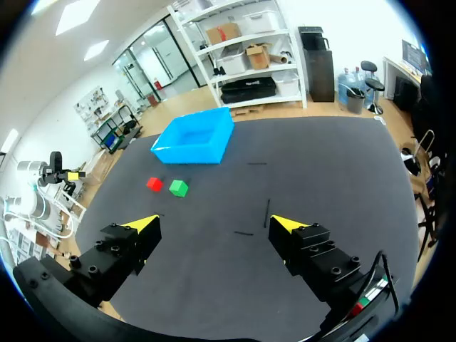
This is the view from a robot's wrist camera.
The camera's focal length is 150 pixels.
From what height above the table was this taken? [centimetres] 26.7 cm
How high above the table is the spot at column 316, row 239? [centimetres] 17.8 cm
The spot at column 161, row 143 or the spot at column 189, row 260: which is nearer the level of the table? the spot at column 189, row 260
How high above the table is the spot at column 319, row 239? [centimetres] 17.7 cm
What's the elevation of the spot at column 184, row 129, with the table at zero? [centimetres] 2.8 cm
